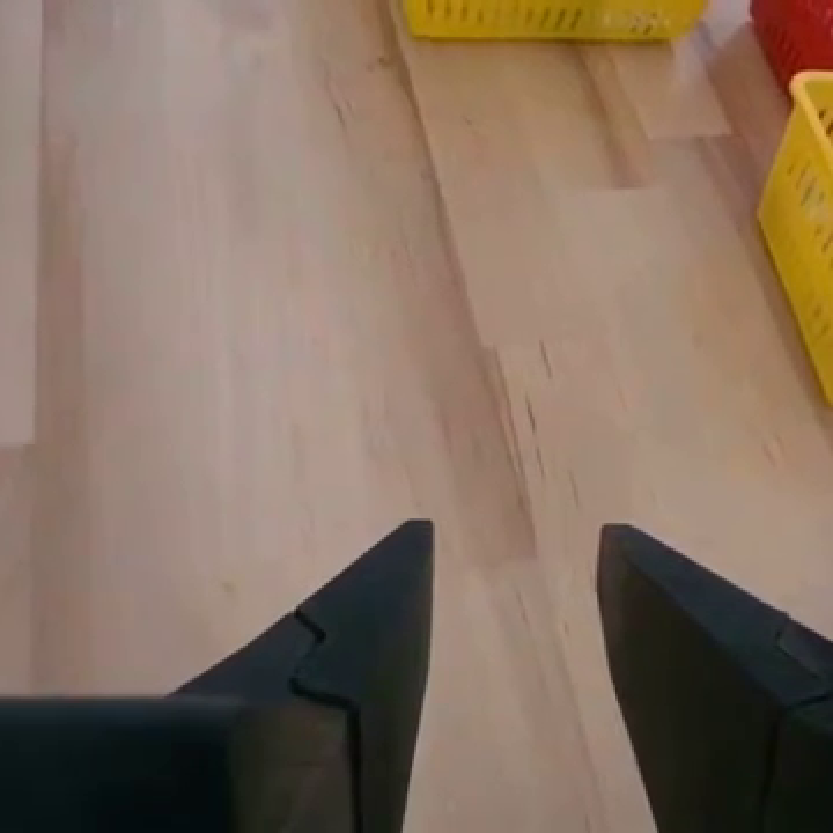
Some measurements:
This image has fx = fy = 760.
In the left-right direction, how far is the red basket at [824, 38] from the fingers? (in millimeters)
right 137 mm
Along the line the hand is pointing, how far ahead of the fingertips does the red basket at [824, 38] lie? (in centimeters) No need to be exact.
24 cm
